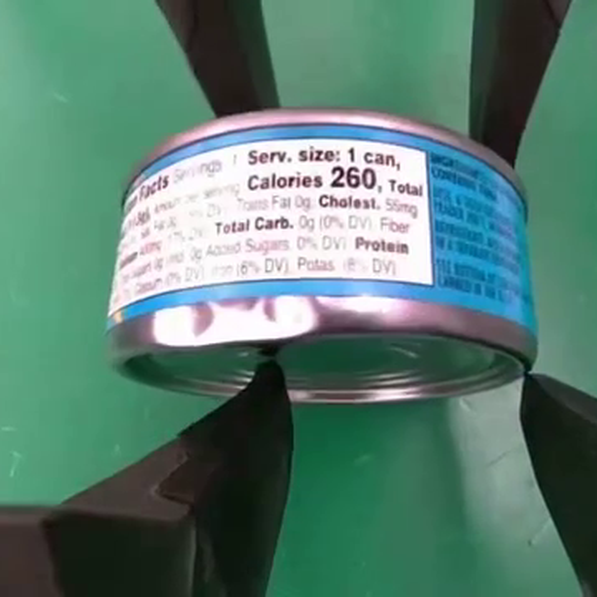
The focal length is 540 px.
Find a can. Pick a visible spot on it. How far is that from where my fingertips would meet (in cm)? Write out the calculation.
Where the fingertips would meet: pixel (410, 392), depth ≈ 10.9 cm
Can: pixel (322, 246), depth ≈ 7.5 cm
Ahead = object depth - fingertip depth = 7.5 - 10.9 = -3.4 cm
Right of the fingertips ≈ -1.6 cm
Down from the fingertips ≈ -2.6 cm
Straight-line distance = √(ahead² + right² + down²) = √((-3.4)² + (-1.6)² + (-2.6)²) = 4.6 cm
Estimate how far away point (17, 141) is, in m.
0.18
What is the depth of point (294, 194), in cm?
7.7
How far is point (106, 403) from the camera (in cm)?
14.8
